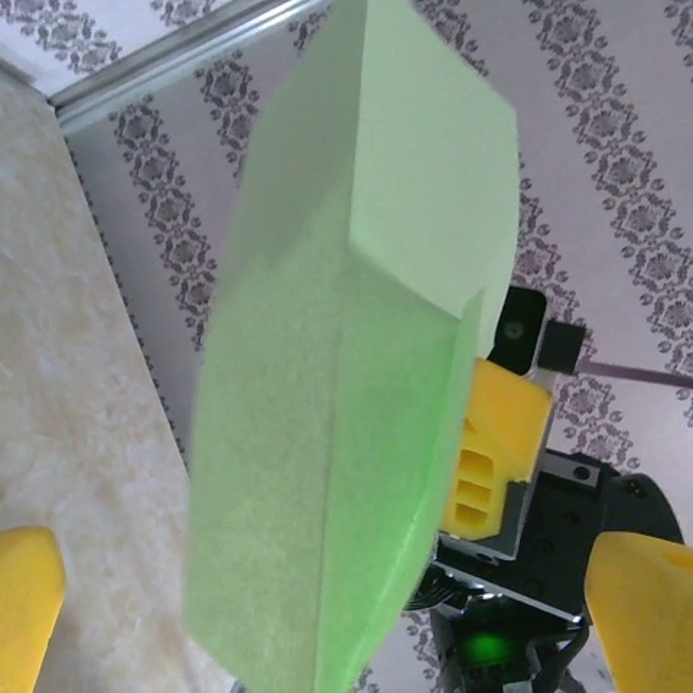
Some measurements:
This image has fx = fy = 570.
For alignment with the small green light @ (488,644), is a left correction of the hand required? Return a boolean.
False

in my own camera frame should I move up or down so I'm pointing straight at the small green light @ (488,644)
down

How far must the end effector move forward until its tips are level with the small green light @ (488,644) in centimeters? Digits only.
12.7

